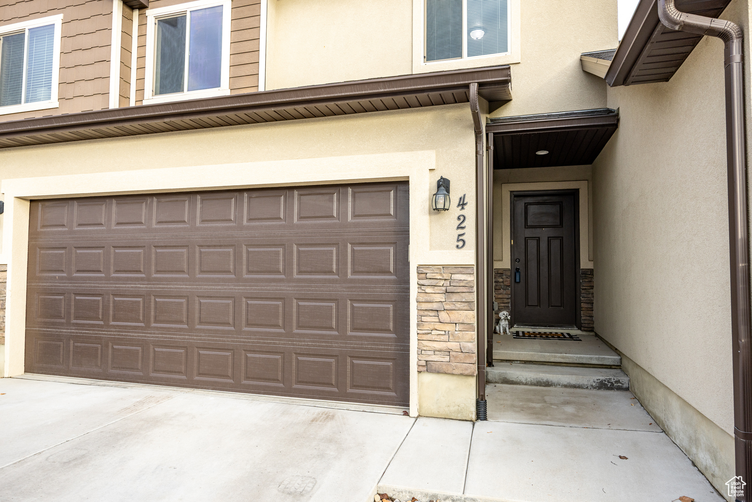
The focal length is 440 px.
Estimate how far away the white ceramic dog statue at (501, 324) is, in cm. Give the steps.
Edges: (502, 311), (502, 334)
True size ≈ 37.6 cm
Apparent size = 334 − 311 = 23 px
Depth = focal length × true size / apparent size = 440 × 37.6 / 23 = 719.3 cm
